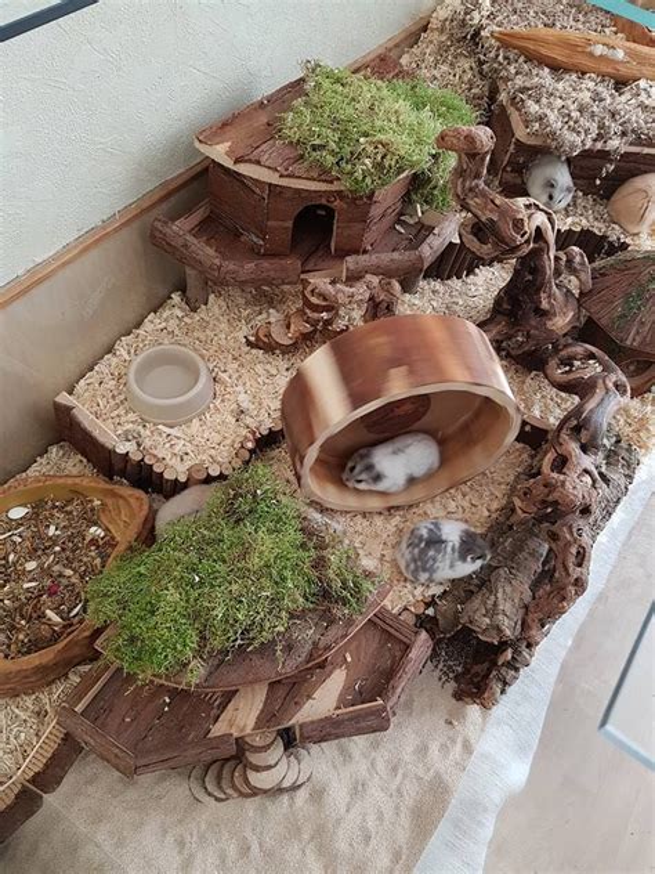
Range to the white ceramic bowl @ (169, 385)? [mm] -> 1179mm.
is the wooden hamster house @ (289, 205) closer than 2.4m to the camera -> Yes.
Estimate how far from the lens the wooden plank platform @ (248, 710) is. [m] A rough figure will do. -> 1.00m.
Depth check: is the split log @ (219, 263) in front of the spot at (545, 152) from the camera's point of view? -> Yes.
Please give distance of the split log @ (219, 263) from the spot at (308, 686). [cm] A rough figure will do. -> 40cm.
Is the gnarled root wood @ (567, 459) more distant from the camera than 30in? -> Yes.
